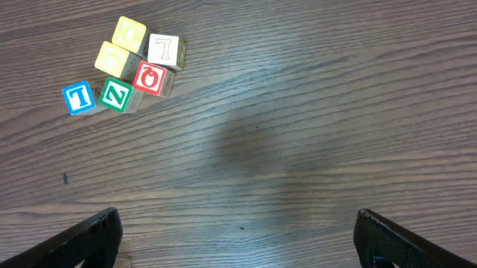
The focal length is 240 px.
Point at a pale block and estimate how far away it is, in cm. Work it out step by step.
Location: (166, 53)
Edge pixels: (148, 49), (184, 53)
Span in the image = sqrt((184 - 148)^2 + (53 - 49)^2) = 36 px
Actual span ≈ 3.7 cm
Depth = focal length * actual span / span in the image = 240 * 3.7 / 36 = 24.7 cm
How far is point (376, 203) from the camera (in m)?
0.279
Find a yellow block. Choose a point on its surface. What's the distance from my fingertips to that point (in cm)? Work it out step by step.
Where the fingertips would meet: pixel (235, 221), depth ≈ 9.5 cm
Yellow block: pixel (130, 32), depth ≈ 24.6 cm
Ahead = object depth - fingertip depth = 24.6 - 9.5 = 15.1 cm
Right of the fingertips ≈ -10.9 cm
Down from the fingertips ≈ -13.8 cm
Distance = sqrt(ahead^2 + right^2 + down^2) = sqrt(15.1^2 + (-10.9)^2 + (-13.8)^2) = 23.2 cm
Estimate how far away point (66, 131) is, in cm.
29.0
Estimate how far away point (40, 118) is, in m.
0.290
